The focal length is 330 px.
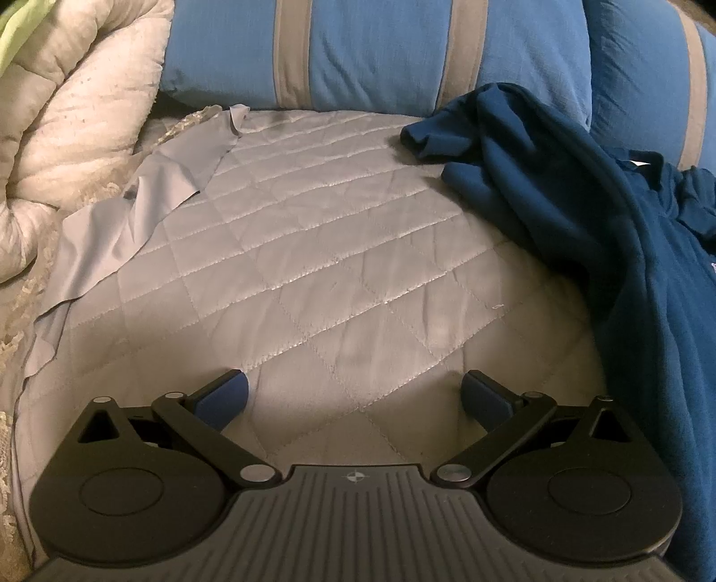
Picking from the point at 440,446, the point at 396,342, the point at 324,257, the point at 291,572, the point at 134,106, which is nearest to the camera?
the point at 291,572

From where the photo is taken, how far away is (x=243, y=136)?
1.110 feet

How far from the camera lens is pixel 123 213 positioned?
21.8 cm

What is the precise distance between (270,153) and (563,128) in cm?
26.7

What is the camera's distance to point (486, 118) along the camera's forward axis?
0.233m

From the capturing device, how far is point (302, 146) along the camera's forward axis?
0.313 m

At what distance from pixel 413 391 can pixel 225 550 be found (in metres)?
0.107

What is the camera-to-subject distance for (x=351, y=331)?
0.513ft

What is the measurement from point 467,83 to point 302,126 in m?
0.220

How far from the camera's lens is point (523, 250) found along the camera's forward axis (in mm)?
194

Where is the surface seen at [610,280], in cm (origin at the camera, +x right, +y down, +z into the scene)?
(14.2, -1.1, 14.3)

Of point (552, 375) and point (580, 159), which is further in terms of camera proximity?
point (580, 159)

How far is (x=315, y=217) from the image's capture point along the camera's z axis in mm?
221

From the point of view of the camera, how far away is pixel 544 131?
0.198 meters

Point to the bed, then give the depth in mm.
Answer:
[340, 251], 195 mm

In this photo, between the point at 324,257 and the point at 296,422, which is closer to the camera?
the point at 296,422

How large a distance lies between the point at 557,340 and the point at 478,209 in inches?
4.52

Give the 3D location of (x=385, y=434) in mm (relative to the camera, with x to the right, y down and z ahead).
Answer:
(12, 53, 124)
